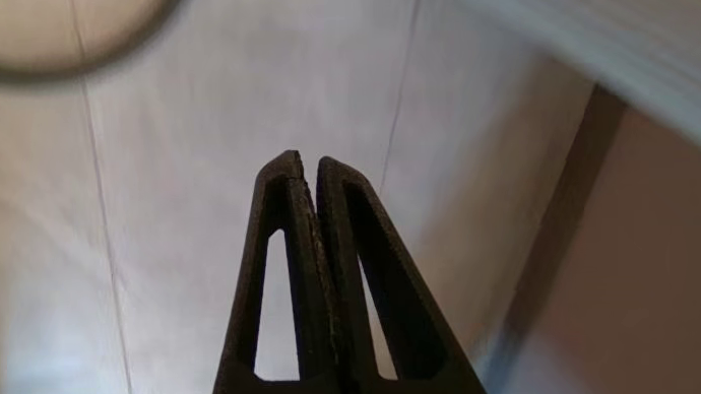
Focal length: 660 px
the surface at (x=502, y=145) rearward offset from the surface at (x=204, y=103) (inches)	9
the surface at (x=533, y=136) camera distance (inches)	32
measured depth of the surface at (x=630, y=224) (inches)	30
